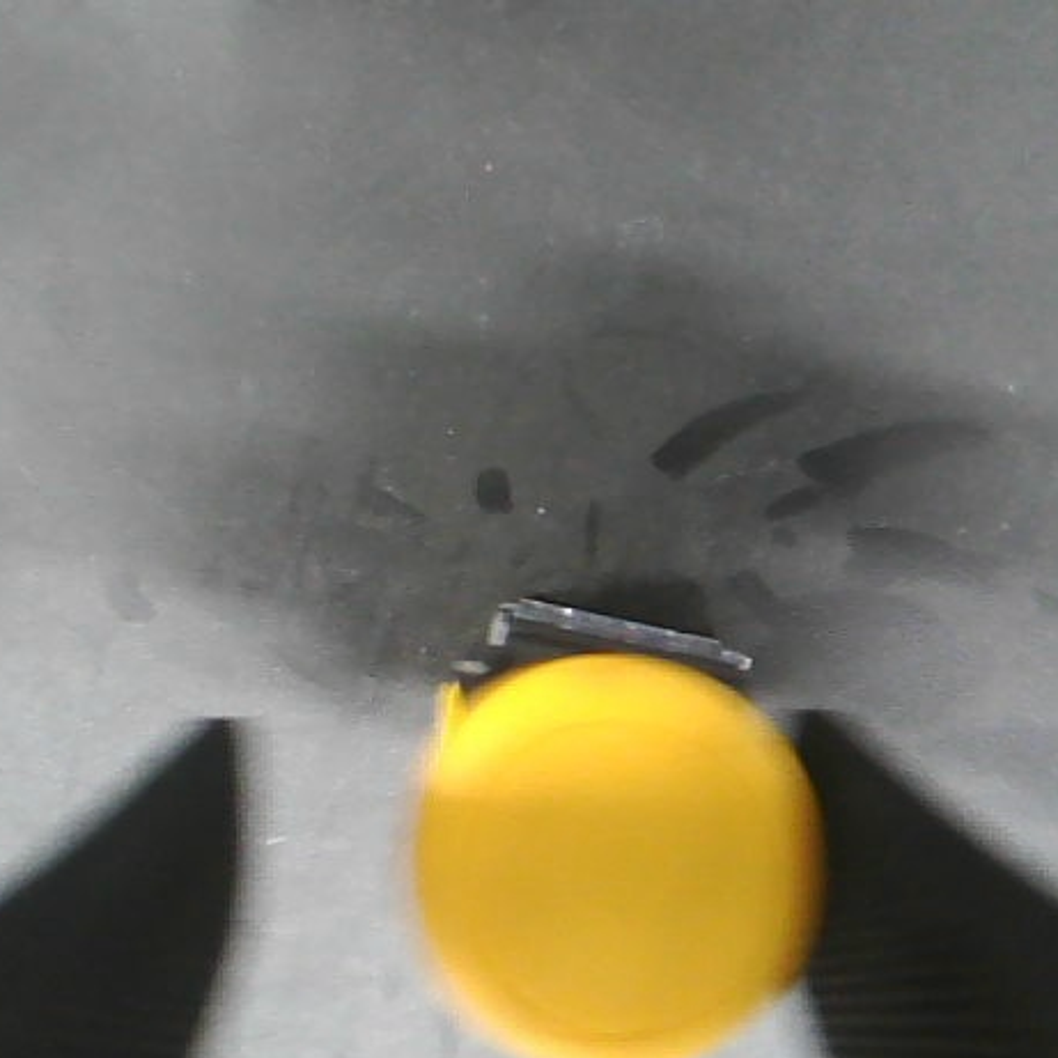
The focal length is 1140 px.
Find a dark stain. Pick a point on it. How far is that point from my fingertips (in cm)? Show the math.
Where the fingertips would meet: at (517, 797), depth ≈ 12.0 cm
Dark stain: at (717, 425), depth ≈ 17.9 cm
Forward = object depth - fingertip depth = 17.9 - 12.0 = 5.9 cm
Right of the fingertips ≈ 3.2 cm
Down from the fingertips ≈ -4.4 cm
Distance = √(forward² + right² + down²) = √(5.9² + 3.2² + (-4.4)²) = 8.0 cm
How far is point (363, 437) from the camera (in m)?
0.182
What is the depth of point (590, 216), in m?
0.180
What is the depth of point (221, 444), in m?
0.183
